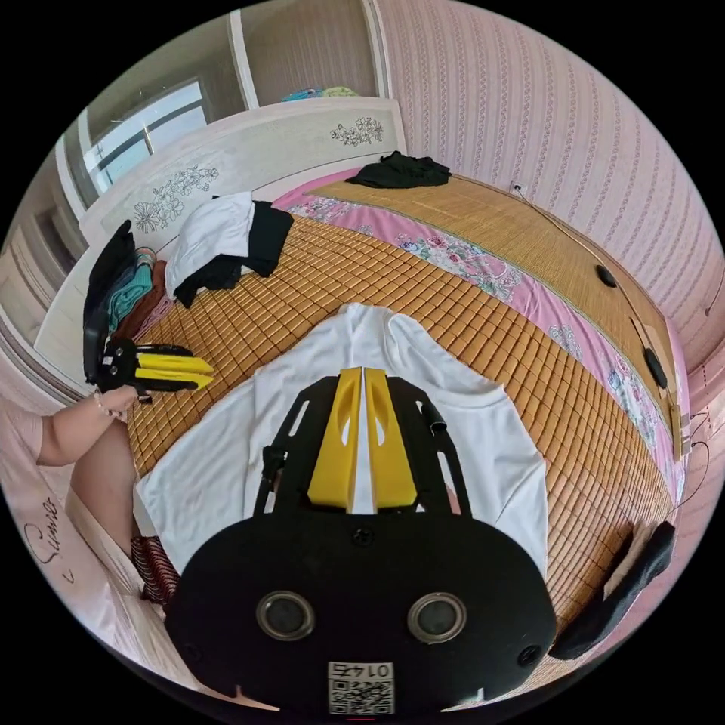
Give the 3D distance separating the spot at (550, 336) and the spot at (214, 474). around 70.6 cm
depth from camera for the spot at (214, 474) around 27.7 cm
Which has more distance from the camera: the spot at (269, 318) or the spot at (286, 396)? the spot at (269, 318)
